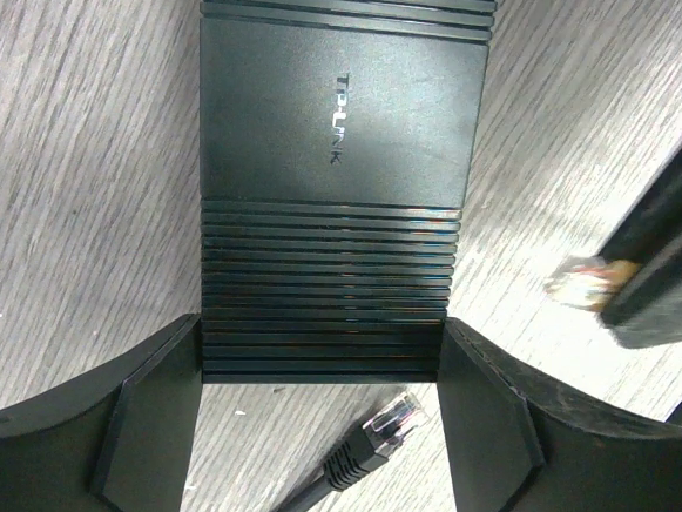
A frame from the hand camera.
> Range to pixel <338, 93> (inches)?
About 4.4 inches.
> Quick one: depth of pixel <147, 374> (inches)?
About 3.8 inches.
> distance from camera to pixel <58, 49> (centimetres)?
About 12.3 centimetres.
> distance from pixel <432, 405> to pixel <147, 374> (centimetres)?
About 5.4 centimetres.
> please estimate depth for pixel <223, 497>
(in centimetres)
About 17.9 centimetres.
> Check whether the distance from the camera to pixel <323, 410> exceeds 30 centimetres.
No.
